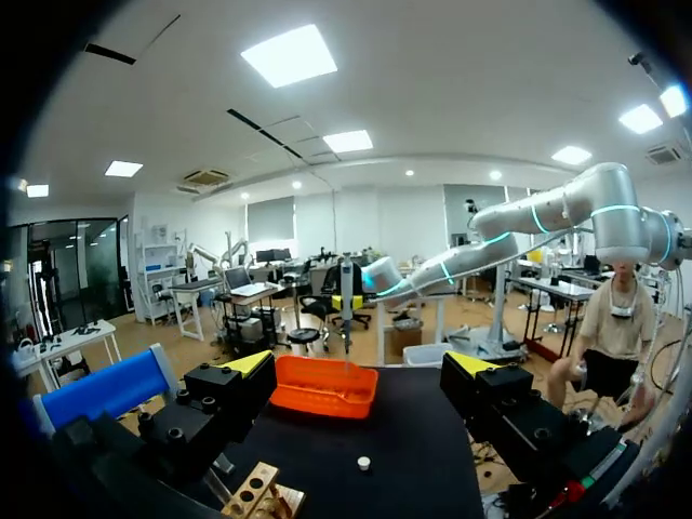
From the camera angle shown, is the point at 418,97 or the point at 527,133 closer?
the point at 418,97

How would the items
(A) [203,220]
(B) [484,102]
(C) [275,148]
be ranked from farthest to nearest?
(A) [203,220] > (C) [275,148] > (B) [484,102]

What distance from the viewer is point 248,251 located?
3231 millimetres

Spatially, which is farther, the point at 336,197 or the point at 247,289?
the point at 336,197

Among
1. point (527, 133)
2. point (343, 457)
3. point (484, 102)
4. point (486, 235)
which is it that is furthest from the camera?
point (527, 133)

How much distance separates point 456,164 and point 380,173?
4.878 feet

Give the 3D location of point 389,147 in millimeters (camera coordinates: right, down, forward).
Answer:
(506, -1874, 3126)

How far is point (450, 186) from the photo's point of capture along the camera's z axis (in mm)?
4800

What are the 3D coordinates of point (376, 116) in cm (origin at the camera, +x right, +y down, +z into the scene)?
(23.0, -175.7, 218.5)

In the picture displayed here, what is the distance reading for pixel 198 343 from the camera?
2438 millimetres

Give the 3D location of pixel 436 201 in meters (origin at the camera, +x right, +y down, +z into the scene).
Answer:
(1.824, -1.573, 4.880)

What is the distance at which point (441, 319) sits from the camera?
1846 mm

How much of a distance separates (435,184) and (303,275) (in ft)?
12.64

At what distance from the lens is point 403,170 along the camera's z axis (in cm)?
392.3

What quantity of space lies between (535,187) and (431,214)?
9.524 feet

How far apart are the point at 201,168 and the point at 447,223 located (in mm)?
5094

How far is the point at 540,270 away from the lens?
3.25 metres

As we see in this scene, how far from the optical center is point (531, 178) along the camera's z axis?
352.2 centimetres

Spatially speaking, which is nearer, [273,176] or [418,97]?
[418,97]

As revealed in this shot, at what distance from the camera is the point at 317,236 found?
5.29 m

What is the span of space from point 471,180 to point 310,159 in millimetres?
3353

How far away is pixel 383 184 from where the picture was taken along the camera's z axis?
16.234ft

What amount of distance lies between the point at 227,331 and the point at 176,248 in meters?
3.38
